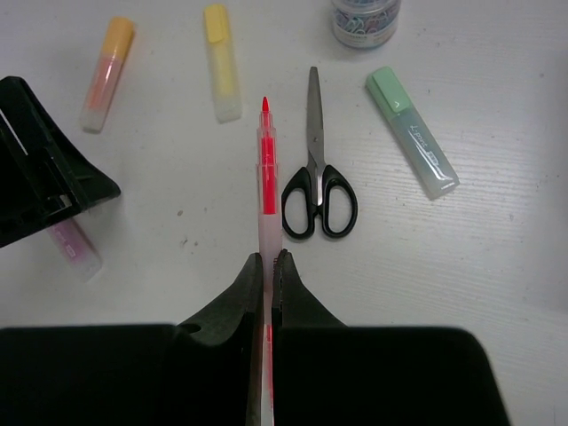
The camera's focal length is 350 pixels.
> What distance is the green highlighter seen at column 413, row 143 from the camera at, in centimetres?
Around 27.7 cm.
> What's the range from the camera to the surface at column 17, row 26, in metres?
0.395 m, roughly.
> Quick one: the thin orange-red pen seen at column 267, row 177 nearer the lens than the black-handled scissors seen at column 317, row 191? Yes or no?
Yes.
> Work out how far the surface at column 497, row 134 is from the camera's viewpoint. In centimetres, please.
Around 27.7 cm.
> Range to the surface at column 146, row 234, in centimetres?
Estimated at 32.0 cm.
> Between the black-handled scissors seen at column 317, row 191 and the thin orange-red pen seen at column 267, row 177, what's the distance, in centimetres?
About 14.8 cm, straight-line.
